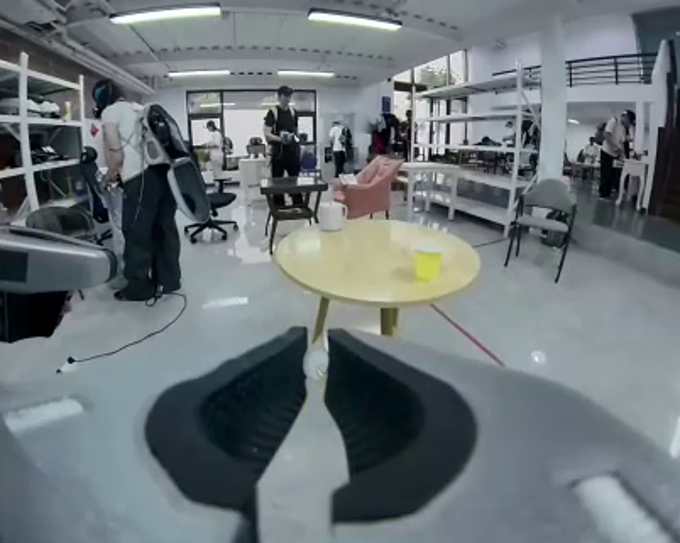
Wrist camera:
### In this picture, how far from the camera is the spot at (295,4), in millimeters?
1906 mm

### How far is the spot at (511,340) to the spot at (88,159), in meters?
4.075 m

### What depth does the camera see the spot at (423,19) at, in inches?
98.3 in

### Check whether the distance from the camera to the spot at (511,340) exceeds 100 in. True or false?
false

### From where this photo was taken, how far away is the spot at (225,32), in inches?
101.8 in

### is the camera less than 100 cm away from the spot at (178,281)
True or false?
false

